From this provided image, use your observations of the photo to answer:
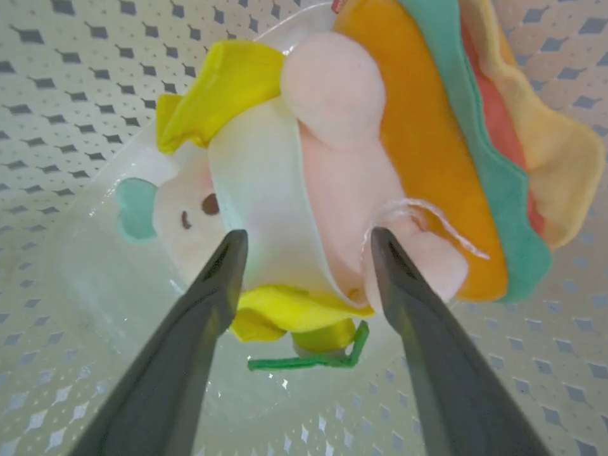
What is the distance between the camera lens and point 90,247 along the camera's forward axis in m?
0.188

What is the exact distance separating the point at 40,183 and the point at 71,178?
0.014 meters

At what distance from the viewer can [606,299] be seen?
0.116m

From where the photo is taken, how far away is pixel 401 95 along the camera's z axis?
0.104 meters

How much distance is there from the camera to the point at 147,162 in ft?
0.586

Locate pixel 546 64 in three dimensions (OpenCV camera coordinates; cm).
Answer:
(8.9, -6.1, 10.6)

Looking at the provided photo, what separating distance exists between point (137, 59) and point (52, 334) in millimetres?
150

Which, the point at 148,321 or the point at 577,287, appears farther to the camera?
the point at 148,321

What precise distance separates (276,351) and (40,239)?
0.149 metres

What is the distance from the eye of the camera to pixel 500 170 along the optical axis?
0.093m

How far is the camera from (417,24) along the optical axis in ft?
0.321

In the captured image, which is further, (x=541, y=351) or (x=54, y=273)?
(x=54, y=273)

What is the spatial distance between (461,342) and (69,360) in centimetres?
19.9

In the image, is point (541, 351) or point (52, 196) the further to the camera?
point (52, 196)

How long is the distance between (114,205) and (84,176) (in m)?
0.022

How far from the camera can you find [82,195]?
177 mm

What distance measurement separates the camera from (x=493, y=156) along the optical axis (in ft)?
0.303

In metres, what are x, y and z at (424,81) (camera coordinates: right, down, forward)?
(0.041, -0.050, 0.101)

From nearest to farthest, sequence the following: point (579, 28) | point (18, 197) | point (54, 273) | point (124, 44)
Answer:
point (579, 28) → point (124, 44) → point (18, 197) → point (54, 273)

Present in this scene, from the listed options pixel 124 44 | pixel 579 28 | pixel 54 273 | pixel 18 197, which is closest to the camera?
pixel 579 28

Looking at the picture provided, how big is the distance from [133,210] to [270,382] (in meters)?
0.138

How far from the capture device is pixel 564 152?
0.292 ft

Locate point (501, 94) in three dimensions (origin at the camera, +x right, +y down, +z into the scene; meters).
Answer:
(0.063, -0.043, 0.093)
